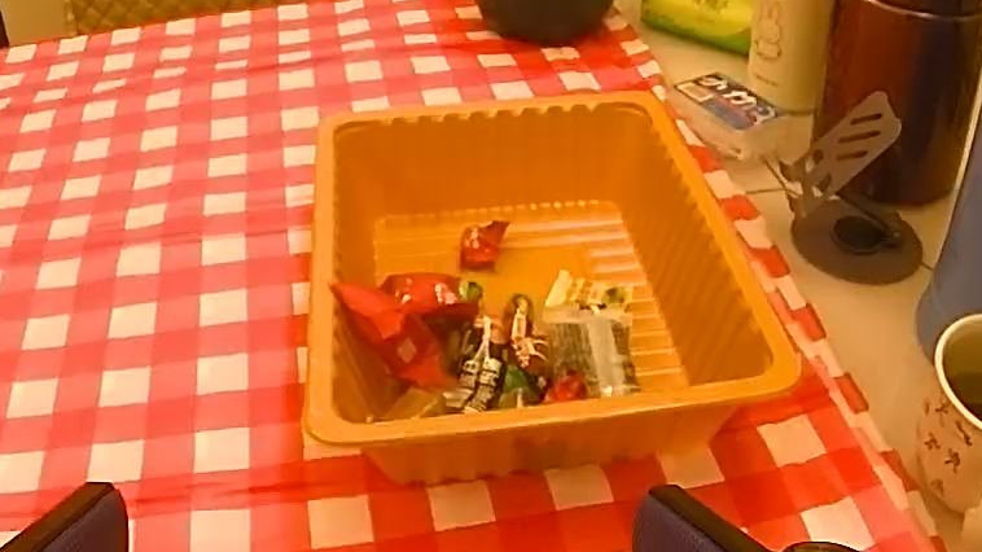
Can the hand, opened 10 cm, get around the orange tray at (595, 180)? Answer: No.
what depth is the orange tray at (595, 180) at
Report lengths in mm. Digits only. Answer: 609
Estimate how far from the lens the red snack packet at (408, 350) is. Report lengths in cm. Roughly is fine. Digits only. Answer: 46
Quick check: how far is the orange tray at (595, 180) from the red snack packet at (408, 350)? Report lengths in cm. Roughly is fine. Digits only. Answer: 22
